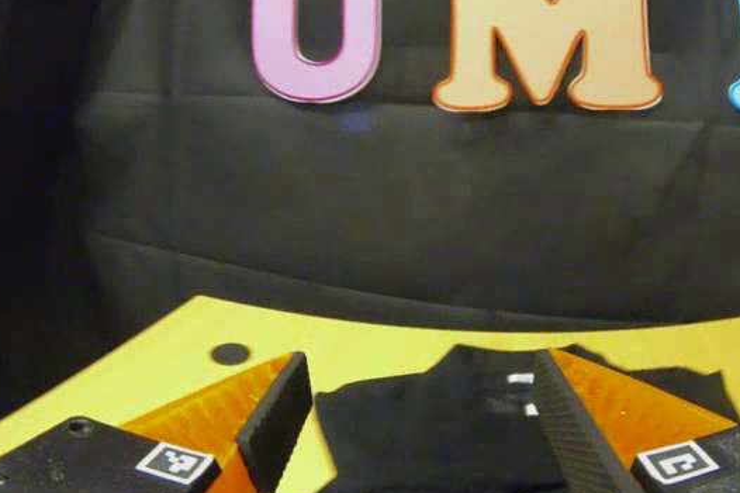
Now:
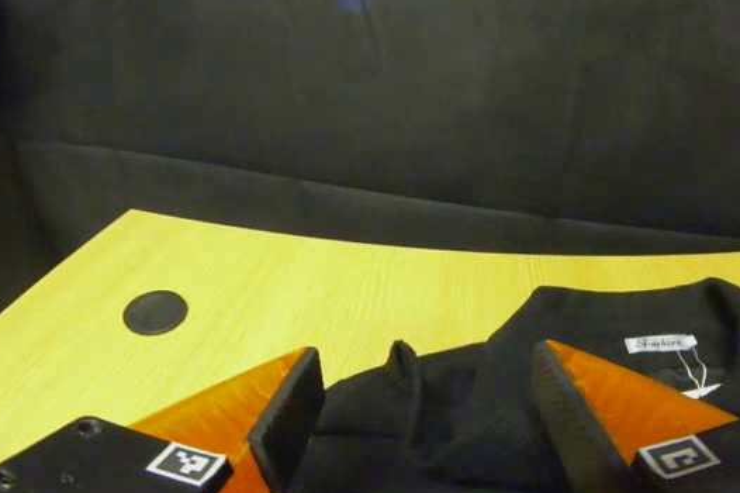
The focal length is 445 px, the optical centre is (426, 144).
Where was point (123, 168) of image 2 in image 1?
[180, 267]
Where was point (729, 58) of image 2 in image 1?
[616, 196]
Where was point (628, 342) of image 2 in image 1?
[510, 379]
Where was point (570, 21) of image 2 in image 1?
[497, 180]
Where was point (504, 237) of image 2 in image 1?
[458, 323]
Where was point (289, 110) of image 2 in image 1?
[310, 234]
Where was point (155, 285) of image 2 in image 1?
[229, 341]
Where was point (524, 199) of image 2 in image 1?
[471, 298]
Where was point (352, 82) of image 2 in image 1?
[354, 218]
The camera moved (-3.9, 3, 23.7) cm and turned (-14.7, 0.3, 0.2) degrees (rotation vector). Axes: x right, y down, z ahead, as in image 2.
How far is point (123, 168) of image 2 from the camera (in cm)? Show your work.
Same point in image 1: (180, 267)
Lens distortion: too large to triangulate
Depth: about 55.9 cm
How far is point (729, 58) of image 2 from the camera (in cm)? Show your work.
Same point in image 1: (616, 196)
Lens distortion: too large to triangulate
Depth: about 38.2 cm
